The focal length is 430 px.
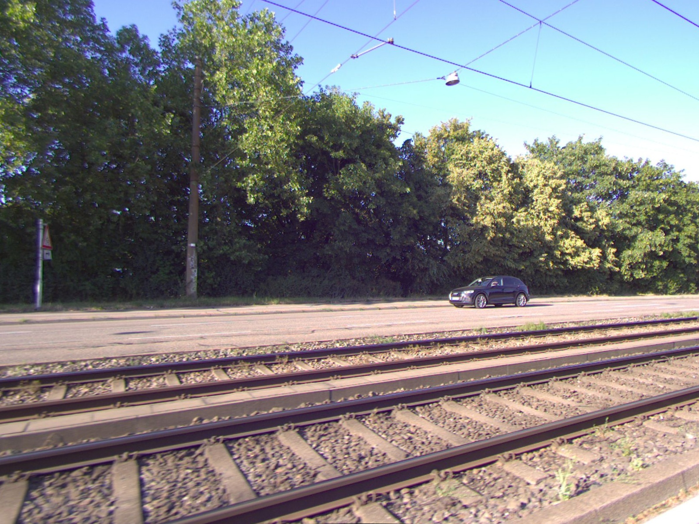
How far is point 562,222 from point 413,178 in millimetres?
12668

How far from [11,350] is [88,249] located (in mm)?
13923

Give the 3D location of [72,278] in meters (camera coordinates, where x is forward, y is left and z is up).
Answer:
(20.98, 13.19, -0.78)

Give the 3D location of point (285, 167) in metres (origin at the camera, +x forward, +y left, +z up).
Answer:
(21.06, 3.07, 4.43)

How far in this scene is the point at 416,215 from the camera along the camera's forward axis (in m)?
27.2

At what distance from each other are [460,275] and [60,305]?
23.4 metres

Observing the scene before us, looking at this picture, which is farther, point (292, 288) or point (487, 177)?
point (487, 177)

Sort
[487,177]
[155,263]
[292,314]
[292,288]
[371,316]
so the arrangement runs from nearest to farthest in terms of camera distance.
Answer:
[371,316] → [292,314] → [155,263] → [292,288] → [487,177]

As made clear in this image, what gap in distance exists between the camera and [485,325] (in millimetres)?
10804

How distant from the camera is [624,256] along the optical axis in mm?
35065

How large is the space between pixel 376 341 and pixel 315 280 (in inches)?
653

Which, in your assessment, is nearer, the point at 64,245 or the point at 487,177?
the point at 64,245

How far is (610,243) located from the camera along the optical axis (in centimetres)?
3660

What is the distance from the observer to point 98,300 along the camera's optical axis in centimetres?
2088

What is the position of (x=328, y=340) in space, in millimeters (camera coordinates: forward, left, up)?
(8665, 415, -1516)

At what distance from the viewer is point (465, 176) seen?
28.6 meters

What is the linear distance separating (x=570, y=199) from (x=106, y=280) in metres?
35.4

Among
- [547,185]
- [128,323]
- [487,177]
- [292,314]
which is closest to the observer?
[128,323]

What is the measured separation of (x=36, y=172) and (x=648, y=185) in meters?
45.8

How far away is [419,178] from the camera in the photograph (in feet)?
105

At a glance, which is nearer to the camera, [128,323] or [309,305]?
[128,323]

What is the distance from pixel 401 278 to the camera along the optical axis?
1162 inches

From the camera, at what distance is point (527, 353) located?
274 inches
